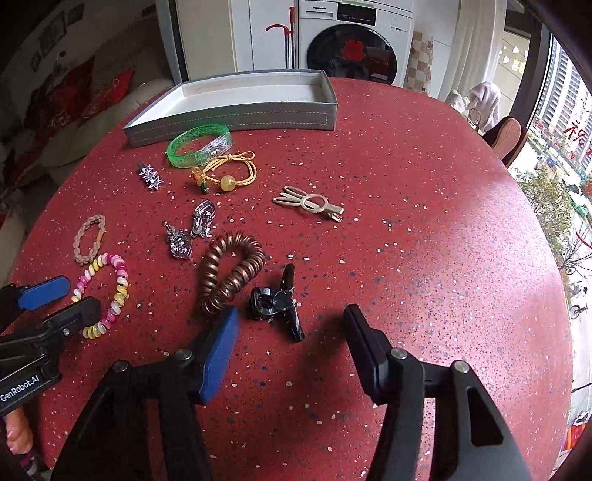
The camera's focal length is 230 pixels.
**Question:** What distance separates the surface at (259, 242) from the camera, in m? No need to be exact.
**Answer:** Roughly 0.16 m.

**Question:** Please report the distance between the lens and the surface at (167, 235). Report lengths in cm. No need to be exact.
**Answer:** Roughly 16 cm.

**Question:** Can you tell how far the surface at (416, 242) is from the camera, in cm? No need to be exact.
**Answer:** Roughly 15 cm.

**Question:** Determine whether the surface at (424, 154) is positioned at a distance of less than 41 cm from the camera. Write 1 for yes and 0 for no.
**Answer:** 1

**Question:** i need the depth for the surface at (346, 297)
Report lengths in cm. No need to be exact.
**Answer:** Roughly 13 cm.

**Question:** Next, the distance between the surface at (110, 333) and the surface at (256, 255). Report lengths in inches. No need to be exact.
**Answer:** Roughly 5 in.

